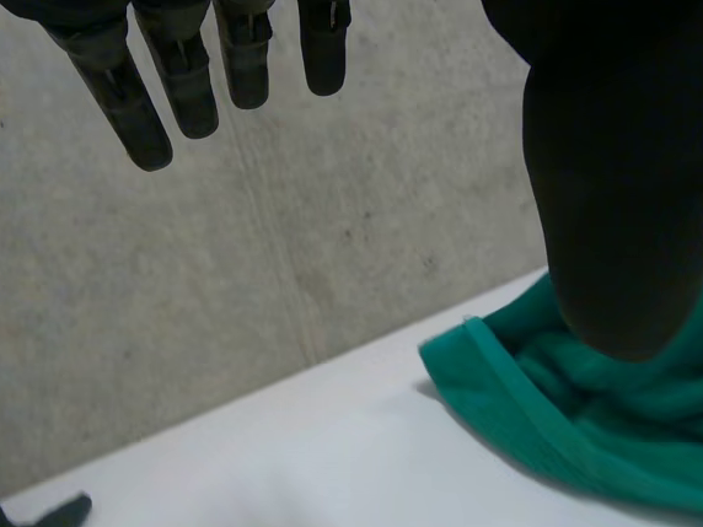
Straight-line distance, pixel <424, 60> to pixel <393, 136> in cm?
A string stretched from pixel <424, 60> to pixel <393, 136> would measure 12.8 cm.

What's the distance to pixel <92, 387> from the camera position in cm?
Pixel <92, 387> sits 52.8 cm from the camera.

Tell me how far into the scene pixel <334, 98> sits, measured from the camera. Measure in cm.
Relative to the camera, pixel <334, 98> sits at a depth of 65.0 cm.

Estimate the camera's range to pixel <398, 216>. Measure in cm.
From the viewpoint of this photo, pixel <398, 216> is 69.0 cm away.

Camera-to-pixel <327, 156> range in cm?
Seen from the camera, pixel <327, 156> lies at a depth of 64.6 cm.

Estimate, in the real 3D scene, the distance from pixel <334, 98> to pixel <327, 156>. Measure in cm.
The distance from pixel <334, 98> to pixel <327, 156> is 8.0 cm.

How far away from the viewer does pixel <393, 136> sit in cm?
Pixel <393, 136> lies at roughly 68.7 cm from the camera.

